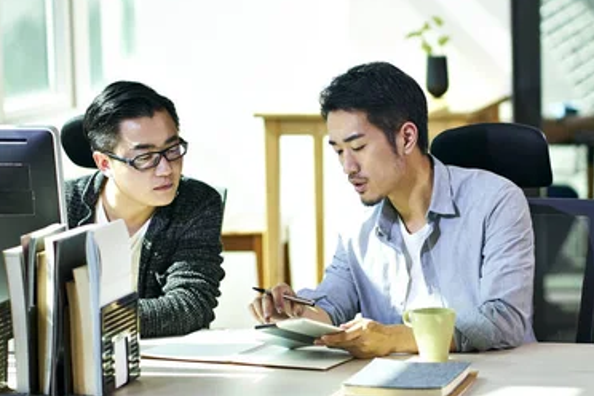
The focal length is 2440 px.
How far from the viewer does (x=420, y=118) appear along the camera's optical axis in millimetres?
4777

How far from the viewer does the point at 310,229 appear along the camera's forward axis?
28.5 feet

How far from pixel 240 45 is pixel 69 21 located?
44.1 inches

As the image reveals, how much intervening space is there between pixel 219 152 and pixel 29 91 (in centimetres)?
163

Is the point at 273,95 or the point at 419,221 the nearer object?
the point at 419,221

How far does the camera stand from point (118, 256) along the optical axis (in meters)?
3.99

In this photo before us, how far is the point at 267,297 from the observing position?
14.5 ft

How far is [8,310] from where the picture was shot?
154 inches

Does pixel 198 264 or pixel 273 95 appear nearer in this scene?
pixel 198 264

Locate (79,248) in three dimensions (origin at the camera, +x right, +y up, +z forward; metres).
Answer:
(-0.35, -0.08, 3.91)

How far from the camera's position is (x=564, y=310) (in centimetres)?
475

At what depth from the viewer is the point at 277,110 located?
25.6ft

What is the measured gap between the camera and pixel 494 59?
7.90 meters

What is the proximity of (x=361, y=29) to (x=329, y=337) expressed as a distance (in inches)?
158

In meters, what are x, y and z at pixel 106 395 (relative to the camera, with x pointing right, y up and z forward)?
(-0.30, -0.31, 3.86)

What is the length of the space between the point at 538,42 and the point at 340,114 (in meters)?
2.91

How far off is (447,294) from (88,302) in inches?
40.7

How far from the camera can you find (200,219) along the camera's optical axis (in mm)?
5004

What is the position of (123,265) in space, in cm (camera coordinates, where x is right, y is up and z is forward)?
(-29, -11, 402)

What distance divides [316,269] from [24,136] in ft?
13.6
